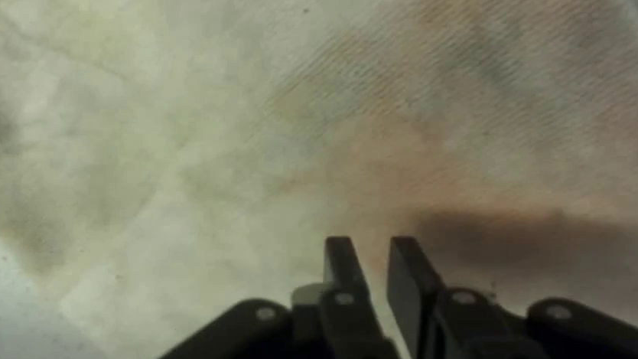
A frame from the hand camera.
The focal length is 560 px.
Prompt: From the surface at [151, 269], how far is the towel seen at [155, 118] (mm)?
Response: 84 millimeters

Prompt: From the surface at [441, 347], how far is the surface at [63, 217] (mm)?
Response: 215 millimeters

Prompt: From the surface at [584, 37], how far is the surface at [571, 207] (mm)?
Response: 56 millimeters

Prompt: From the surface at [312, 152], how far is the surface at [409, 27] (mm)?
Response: 57 millimeters

